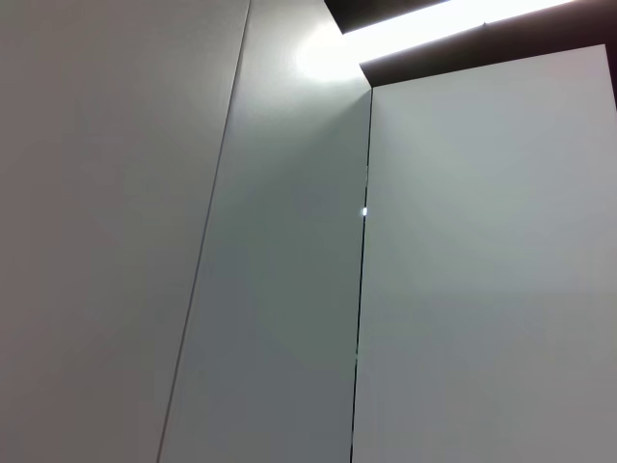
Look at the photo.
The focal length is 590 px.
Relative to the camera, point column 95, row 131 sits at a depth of 472 mm.
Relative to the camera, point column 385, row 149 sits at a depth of 1101 mm.
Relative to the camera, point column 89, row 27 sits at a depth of 481 mm.
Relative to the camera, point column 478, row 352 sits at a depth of 848 mm.
